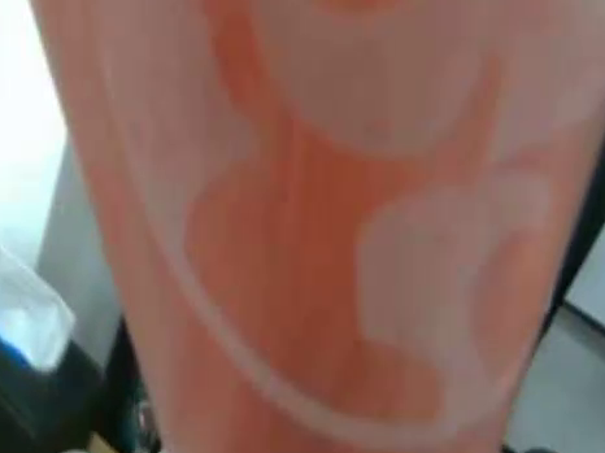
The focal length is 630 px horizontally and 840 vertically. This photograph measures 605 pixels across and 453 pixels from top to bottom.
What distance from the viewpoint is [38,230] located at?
721 millimetres

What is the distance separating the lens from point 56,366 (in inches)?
24.48

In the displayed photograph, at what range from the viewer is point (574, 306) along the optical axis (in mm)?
2343

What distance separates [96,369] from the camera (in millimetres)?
667

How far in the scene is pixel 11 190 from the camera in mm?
692
